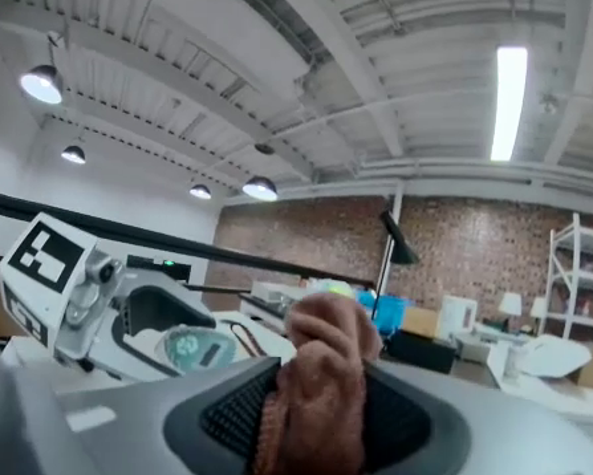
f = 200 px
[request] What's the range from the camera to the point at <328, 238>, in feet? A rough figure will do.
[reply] From where the picture was taken, the point at <328, 238> is about 12 ft away.
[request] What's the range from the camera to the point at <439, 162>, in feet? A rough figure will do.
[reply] From where the picture was taken, the point at <439, 162> is about 7 ft away.
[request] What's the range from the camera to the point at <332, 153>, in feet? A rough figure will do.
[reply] From where the picture was taken, the point at <332, 153> is about 11 ft away.
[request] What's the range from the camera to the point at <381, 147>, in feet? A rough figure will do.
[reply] From where the picture was taken, the point at <381, 147> is about 9 ft away.
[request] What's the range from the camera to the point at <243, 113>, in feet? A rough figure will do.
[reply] From where the picture was taken, the point at <243, 113> is about 9 ft away.
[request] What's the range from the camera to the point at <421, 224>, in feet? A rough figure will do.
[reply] From where the picture was taken, the point at <421, 224> is about 8 ft away.
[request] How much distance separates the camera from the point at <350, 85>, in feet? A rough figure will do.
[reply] In camera coordinates, the point at <350, 85> has a depth of 6 ft.
